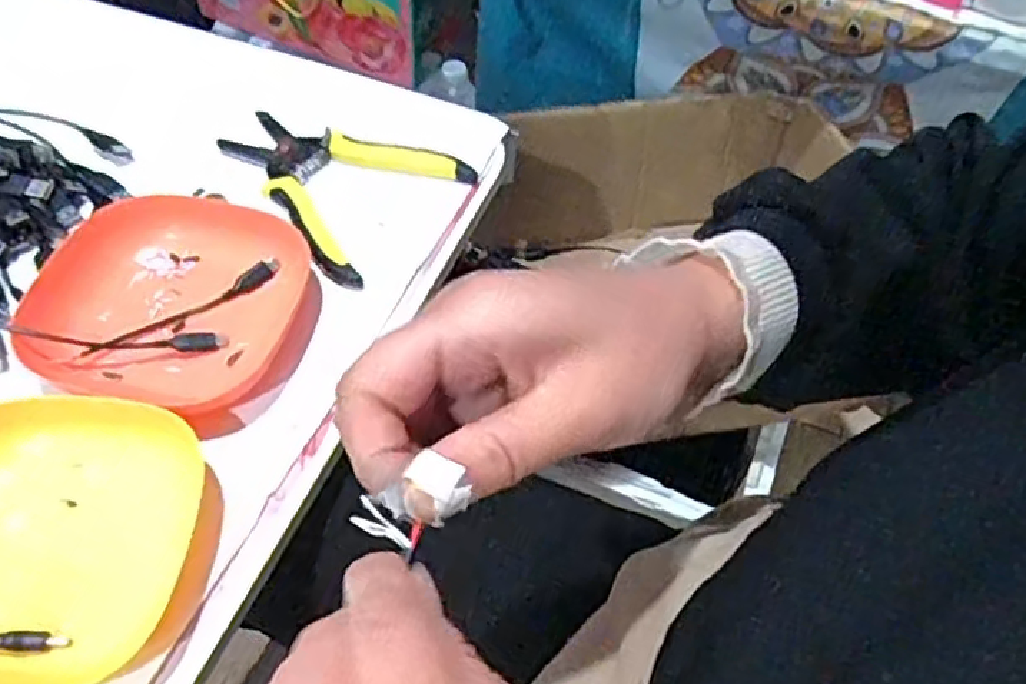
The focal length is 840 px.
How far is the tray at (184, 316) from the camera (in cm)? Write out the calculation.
Endpoints: (43, 263), (306, 351)
True span ~ 15.6 cm
Apparent span = sqrt((306 - 43)**2 + (351 - 263)**2) = 277 px
Depth = focal length * true span / apparent span = 840 * 15.6 / 277 = 47.3 cm
